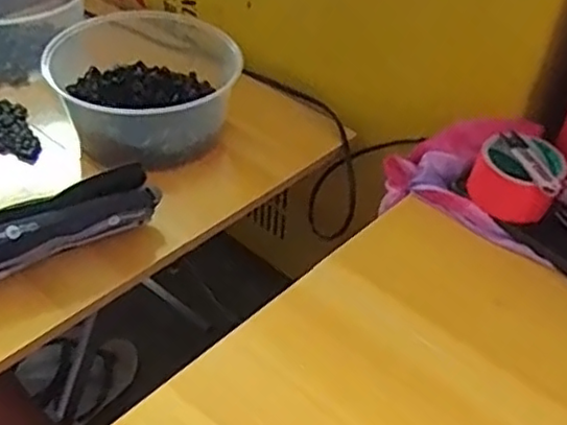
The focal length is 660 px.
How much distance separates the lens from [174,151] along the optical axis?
0.823 metres

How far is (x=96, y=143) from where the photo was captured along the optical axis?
0.853 m

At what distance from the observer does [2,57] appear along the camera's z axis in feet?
3.295

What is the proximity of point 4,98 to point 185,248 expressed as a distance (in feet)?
1.288

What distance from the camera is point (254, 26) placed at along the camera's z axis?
1.064 meters

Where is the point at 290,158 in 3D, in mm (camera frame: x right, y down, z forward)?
(10, -73, 948)

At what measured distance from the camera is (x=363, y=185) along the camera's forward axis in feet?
3.133

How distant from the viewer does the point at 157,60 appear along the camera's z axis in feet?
3.211

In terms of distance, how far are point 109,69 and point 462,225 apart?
0.522 metres

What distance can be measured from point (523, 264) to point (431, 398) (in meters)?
0.223

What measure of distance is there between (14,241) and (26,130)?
262mm

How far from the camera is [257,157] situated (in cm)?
94.8

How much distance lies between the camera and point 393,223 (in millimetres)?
682

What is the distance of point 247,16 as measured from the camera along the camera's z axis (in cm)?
105.1

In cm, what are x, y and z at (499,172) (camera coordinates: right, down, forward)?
(21.8, -3.8, 68.3)

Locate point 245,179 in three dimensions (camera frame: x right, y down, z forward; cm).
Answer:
(-5.2, -4.4, 93.9)
